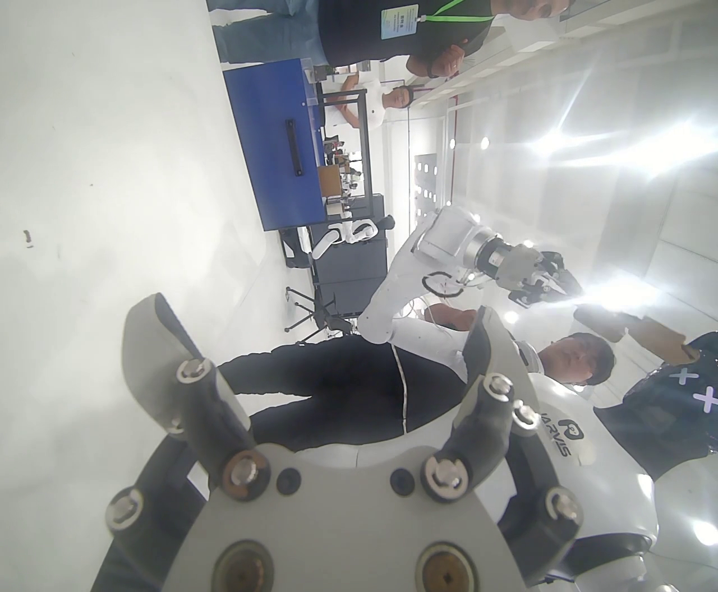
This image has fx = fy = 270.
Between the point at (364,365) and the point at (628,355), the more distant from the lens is the point at (628,355).
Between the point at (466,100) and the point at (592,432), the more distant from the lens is the point at (466,100).
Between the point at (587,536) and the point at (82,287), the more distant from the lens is the point at (587,536).
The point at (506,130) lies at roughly 210.5 inches from the camera.
